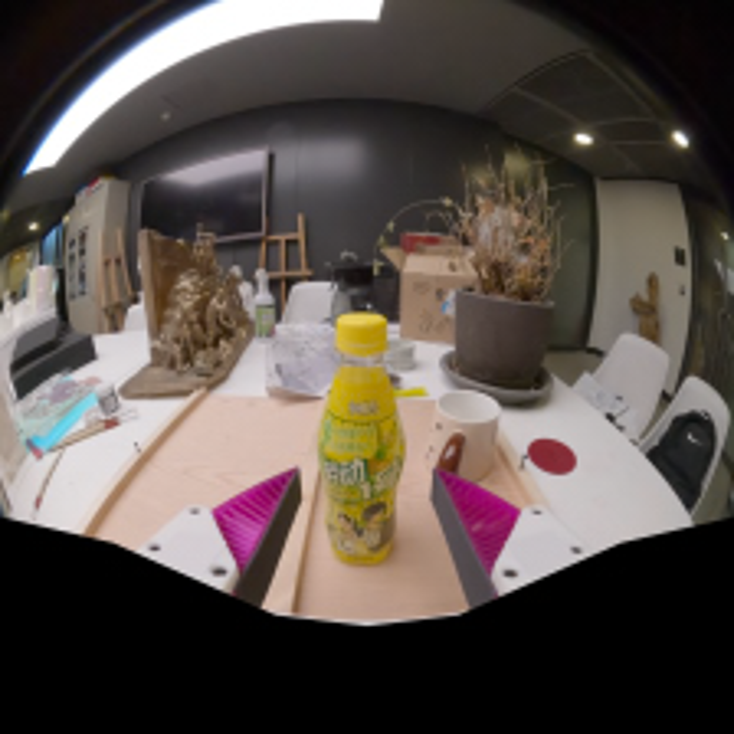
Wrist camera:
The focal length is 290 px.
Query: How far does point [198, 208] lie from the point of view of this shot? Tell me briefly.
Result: Seen from the camera, point [198, 208] lies at a depth of 201.8 cm.
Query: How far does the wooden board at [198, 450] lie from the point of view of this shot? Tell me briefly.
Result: Seen from the camera, the wooden board at [198, 450] lies at a depth of 37.1 cm.
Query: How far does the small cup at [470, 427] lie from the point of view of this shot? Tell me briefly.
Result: Seen from the camera, the small cup at [470, 427] lies at a depth of 30.3 cm.
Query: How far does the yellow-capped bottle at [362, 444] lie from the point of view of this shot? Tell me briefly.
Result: Seen from the camera, the yellow-capped bottle at [362, 444] lies at a depth of 17.2 cm.
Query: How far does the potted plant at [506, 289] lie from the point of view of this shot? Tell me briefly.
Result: Seen from the camera, the potted plant at [506, 289] lies at a depth of 51.9 cm.
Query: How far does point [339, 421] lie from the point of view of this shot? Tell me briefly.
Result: Seen from the camera, point [339, 421] lies at a depth of 17.5 cm.
